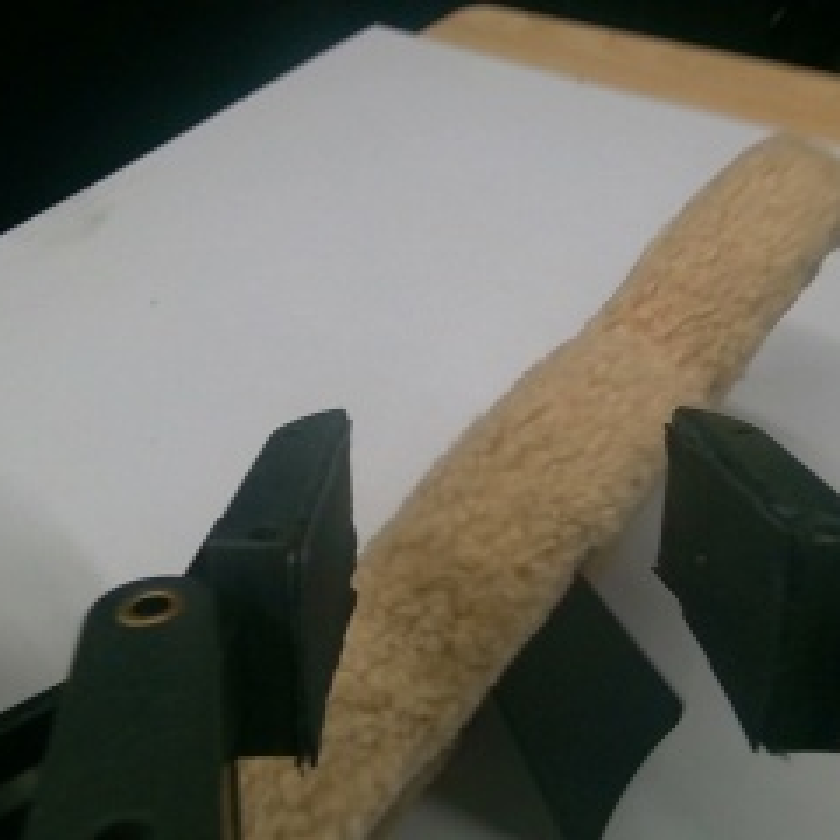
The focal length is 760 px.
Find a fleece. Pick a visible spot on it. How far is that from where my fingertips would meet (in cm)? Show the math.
Where the fingertips would meet: at (503, 464), depth ≈ 11.2 cm
Fleece: at (530, 495), depth ≈ 12.7 cm
Ahead = object depth - fingertip depth = 12.7 - 11.2 = 1.5 cm
Right of the fingertips ≈ 0.6 cm
Down from the fingertips ≈ 0.6 cm
Distance = √(ahead² + right² + down²) = √(1.5² + 0.6² + 0.6²) = 1.7 cm
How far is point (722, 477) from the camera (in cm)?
8.3
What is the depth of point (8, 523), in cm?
30.2
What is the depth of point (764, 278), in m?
0.162
